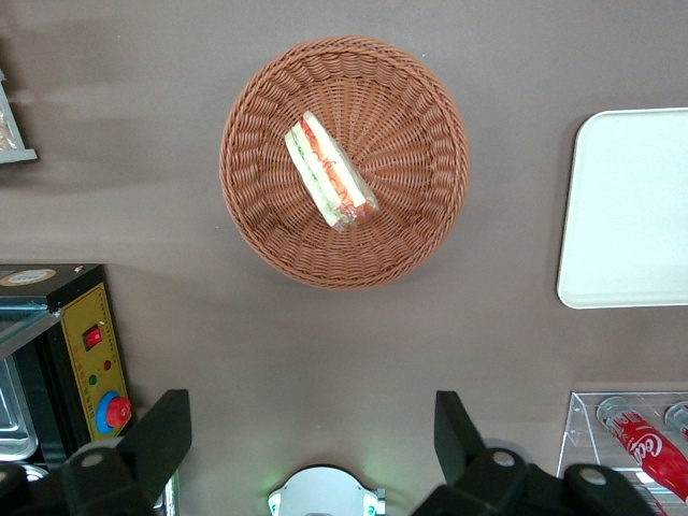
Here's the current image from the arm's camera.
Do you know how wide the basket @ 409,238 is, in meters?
0.291
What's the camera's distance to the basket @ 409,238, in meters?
0.542
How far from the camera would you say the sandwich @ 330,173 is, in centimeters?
44.7
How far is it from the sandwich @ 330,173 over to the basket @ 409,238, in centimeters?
15.0
